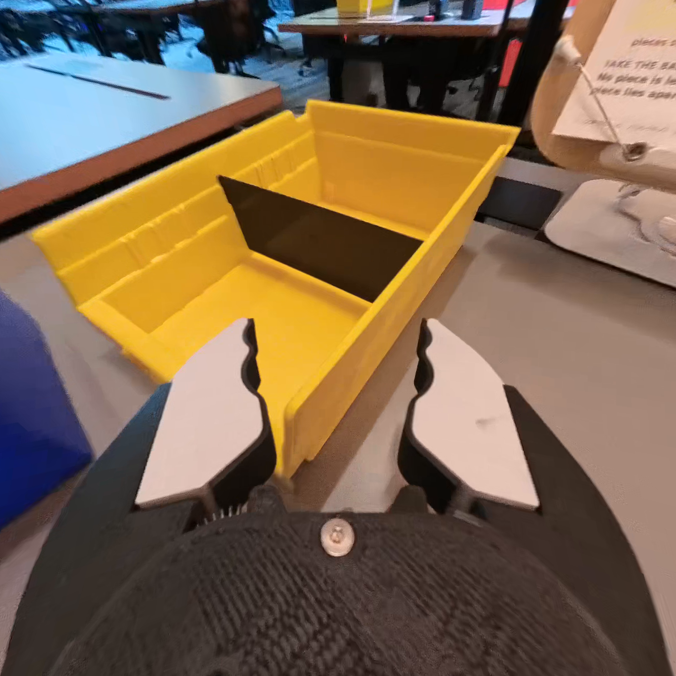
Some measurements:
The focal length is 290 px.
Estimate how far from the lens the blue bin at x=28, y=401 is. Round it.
16 cm
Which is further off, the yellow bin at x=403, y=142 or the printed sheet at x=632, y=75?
the yellow bin
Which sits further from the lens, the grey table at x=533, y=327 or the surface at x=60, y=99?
the surface at x=60, y=99
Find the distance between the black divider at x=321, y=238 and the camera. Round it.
23 cm
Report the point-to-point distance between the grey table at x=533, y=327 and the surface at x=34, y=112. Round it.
93 cm
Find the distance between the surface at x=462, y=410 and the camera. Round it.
8 cm
